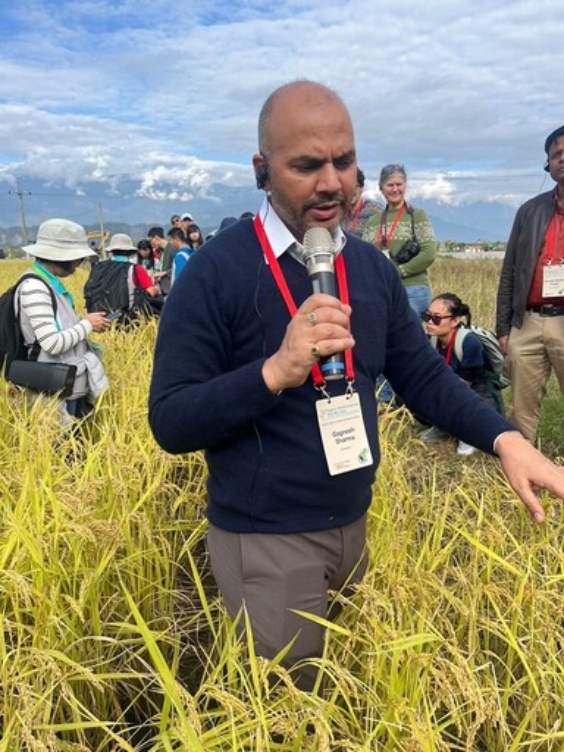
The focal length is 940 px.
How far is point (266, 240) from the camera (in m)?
1.708
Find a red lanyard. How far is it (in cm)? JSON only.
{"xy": [291, 298], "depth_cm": 168.8}
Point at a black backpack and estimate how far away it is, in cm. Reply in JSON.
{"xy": [118, 293], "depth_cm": 475.7}
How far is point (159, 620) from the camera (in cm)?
205.8
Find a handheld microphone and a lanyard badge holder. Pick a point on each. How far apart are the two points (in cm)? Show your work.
Handheld microphone: pixel (323, 284), depth ≈ 158.1 cm
Lanyard badge holder: pixel (331, 409), depth ≈ 169.1 cm
Offset across the image ≈ 21.5 cm
Depth offset = 169.1 - 158.1 = 11.0 cm
Distance = √(offset across the image² + depth offset²) = √(21.5² + 11.0²) = 24.2 cm
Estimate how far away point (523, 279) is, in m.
3.272
